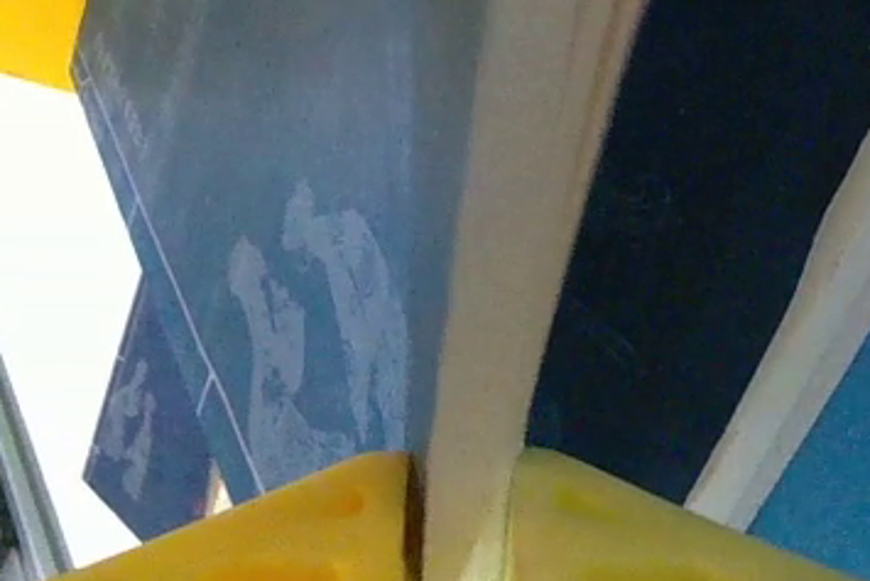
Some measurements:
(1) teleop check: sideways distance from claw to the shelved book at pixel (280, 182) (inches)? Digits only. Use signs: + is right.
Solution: -1.0
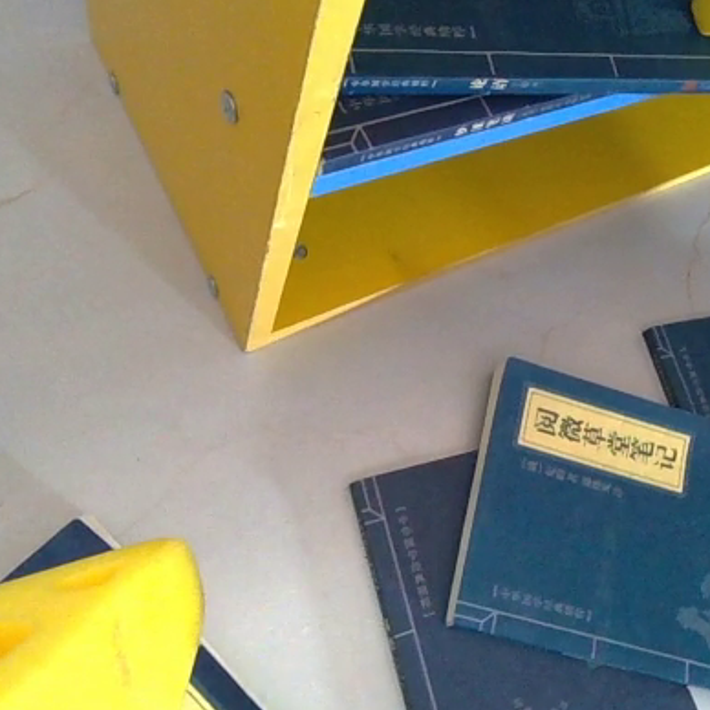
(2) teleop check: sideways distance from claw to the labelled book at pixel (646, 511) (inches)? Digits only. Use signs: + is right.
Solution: +3.4
